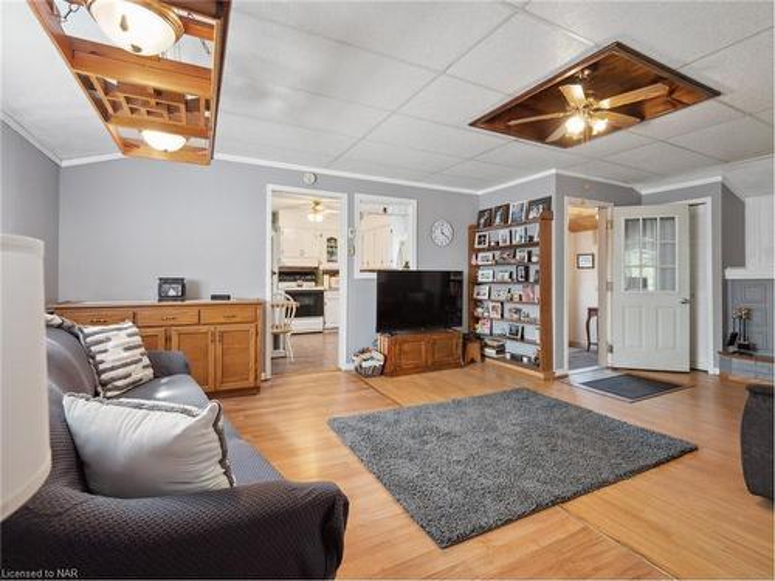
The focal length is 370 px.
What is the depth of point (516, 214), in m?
4.93
